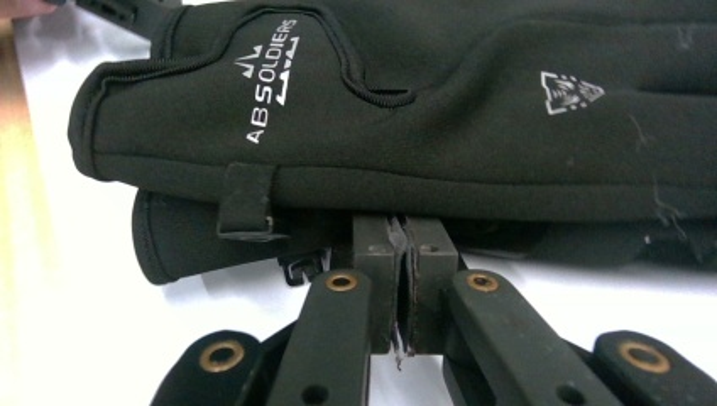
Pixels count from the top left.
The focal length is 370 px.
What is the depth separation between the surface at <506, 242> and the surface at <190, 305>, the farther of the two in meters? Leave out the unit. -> 0.021
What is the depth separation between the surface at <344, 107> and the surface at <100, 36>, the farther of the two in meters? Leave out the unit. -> 0.099
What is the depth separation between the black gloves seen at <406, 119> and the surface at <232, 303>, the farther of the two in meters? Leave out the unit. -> 0.030
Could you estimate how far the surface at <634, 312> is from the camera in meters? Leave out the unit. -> 0.094
